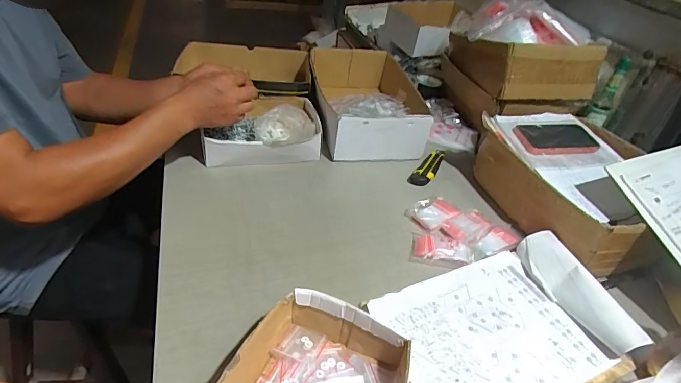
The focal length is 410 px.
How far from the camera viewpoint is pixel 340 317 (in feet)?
1.646

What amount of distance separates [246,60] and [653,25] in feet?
2.820

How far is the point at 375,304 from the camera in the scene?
22.20 inches

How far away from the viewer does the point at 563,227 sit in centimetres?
64.5

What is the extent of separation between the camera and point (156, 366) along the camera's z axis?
477 mm

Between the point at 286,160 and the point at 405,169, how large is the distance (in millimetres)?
242

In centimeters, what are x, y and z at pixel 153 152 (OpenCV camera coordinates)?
(-28.5, -5.9, 62.0)

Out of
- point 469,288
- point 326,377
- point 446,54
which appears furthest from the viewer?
point 446,54

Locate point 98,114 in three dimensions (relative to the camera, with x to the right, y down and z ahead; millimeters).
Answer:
(-549, -175, 922)

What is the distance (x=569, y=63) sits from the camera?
0.827 meters

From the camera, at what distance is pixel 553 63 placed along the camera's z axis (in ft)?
2.684

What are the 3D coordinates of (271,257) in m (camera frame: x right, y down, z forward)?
(-0.108, 0.103, 0.638)

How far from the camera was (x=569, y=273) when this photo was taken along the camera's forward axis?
60.5 cm

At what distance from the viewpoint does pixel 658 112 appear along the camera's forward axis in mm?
816

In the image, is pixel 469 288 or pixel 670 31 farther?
pixel 670 31

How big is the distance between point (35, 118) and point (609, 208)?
1.018m

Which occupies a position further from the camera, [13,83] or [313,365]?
[13,83]

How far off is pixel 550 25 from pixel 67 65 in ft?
3.381

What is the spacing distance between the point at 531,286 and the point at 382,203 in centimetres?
27.6

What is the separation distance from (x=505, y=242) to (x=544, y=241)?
6.2 cm

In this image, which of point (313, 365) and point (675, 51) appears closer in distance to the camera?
point (313, 365)

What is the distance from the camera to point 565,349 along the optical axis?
54.6 cm

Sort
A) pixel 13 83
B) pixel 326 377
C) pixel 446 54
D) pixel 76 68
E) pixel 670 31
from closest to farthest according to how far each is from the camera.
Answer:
pixel 326 377 → pixel 13 83 → pixel 670 31 → pixel 76 68 → pixel 446 54
